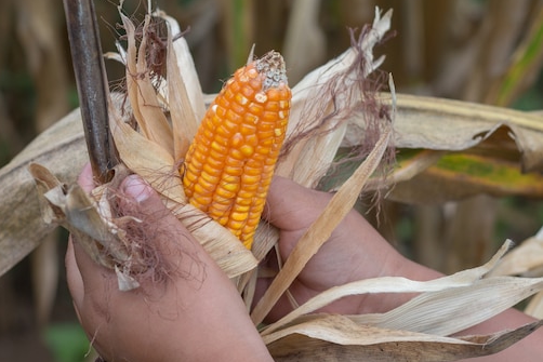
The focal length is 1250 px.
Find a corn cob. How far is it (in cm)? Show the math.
Location: (239, 147)
Endpoints: (220, 223), (269, 52)
Size in the image = √((269 - 220)² + (223 - 52)²) = 178 px
True size ≈ 8.8 cm
Distance = focal length × true size / size in the image = 1250 × 8.8 / 178 = 61.8 cm
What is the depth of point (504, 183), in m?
0.820
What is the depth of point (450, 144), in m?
0.763
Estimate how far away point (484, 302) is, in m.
0.662
